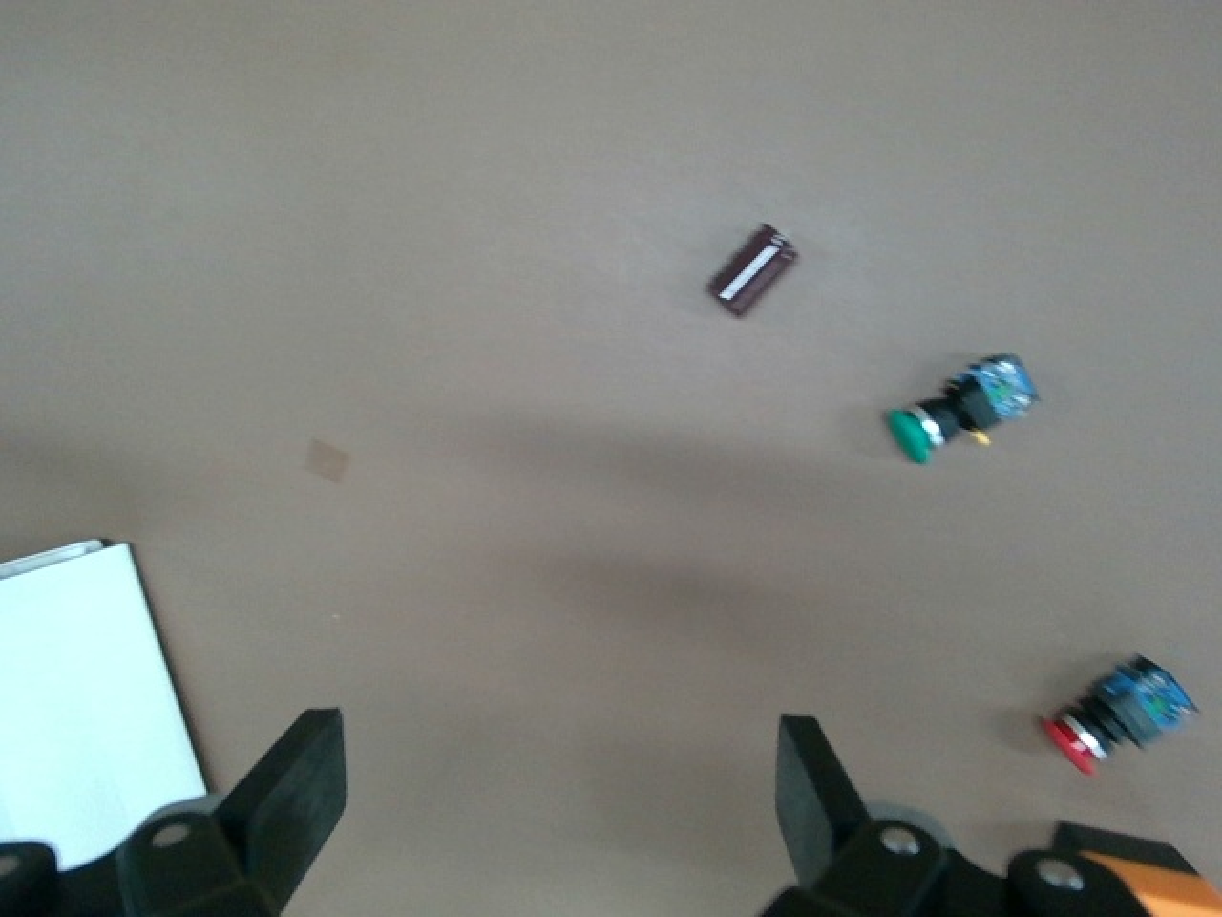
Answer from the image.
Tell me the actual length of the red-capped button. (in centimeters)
Approx. 7.9cm.
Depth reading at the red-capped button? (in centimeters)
Approx. 45.4cm.
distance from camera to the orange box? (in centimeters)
Approx. 45.2cm.
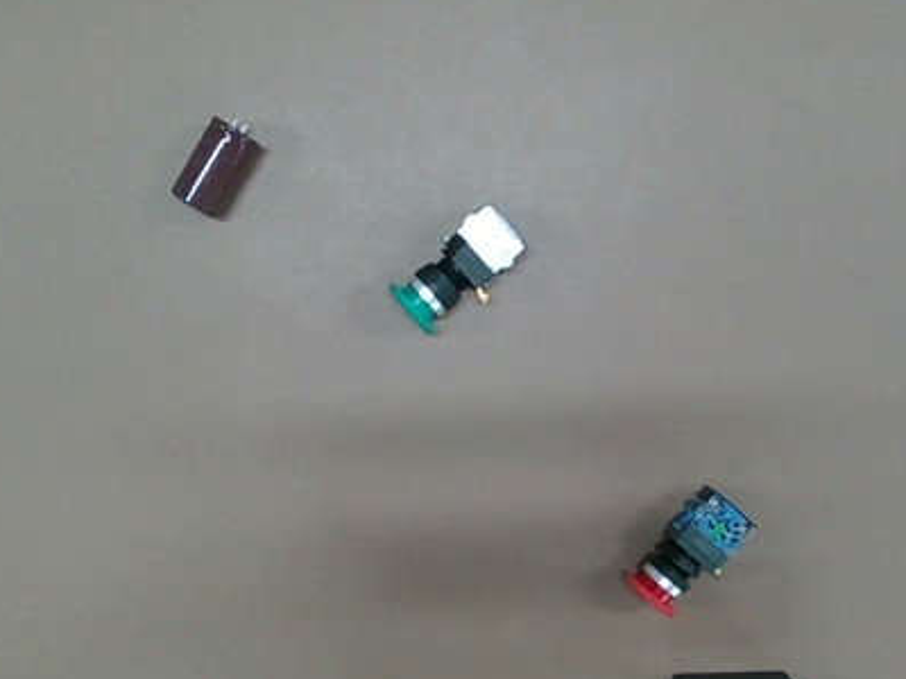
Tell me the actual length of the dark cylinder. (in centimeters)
Approx. 5.3cm.
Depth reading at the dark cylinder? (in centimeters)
Approx. 49.7cm.
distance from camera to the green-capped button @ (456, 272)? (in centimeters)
Approx. 50.5cm.
